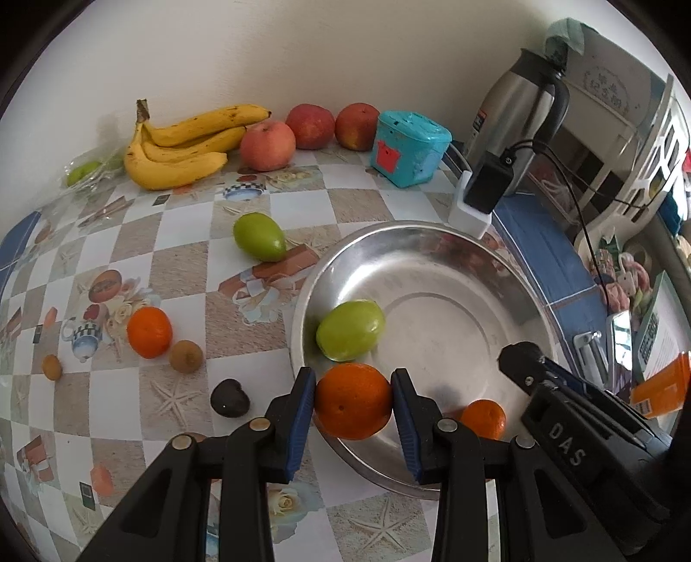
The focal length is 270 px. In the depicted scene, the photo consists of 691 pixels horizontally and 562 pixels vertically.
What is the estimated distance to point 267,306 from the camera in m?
0.214

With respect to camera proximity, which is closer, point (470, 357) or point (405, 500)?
point (405, 500)

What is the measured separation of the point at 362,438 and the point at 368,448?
0.056 m

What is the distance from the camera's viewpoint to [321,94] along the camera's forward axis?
0.341 meters

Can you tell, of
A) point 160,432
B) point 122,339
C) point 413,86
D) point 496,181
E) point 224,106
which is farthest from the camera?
point 413,86

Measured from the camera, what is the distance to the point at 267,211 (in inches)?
10.48

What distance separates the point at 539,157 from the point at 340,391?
2.278 feet

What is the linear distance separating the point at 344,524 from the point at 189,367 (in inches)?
6.24

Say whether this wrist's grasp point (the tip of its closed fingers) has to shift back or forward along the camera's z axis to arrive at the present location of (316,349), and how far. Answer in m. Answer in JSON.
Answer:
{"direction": "forward", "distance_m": 0.055}

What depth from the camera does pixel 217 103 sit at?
29.8cm

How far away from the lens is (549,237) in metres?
0.349

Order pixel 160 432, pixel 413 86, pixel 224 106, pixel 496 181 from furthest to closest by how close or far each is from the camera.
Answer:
pixel 413 86, pixel 224 106, pixel 496 181, pixel 160 432

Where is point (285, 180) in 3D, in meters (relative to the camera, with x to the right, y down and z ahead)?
(-0.080, -0.153, 0.297)

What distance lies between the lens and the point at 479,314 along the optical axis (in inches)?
9.51

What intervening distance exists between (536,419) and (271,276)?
21.9 centimetres

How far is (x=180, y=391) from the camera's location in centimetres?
16.7

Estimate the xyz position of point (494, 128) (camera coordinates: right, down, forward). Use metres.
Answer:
(0.232, -0.283, 0.310)

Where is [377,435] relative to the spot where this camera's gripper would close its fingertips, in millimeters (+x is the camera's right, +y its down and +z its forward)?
(20, 59, 44)

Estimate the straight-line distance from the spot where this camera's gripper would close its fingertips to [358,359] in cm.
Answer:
7.3

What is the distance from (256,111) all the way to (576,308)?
1.755 ft

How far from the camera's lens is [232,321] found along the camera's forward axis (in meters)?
0.202

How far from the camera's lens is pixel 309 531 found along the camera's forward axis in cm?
13.2

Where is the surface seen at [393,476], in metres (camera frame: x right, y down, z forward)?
(0.026, 0.105, 0.136)

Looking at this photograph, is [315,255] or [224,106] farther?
[224,106]

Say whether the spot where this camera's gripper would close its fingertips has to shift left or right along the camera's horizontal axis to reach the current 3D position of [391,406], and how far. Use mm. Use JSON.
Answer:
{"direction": "right", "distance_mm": 19}

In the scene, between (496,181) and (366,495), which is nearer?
(366,495)

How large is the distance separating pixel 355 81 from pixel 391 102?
0.263ft
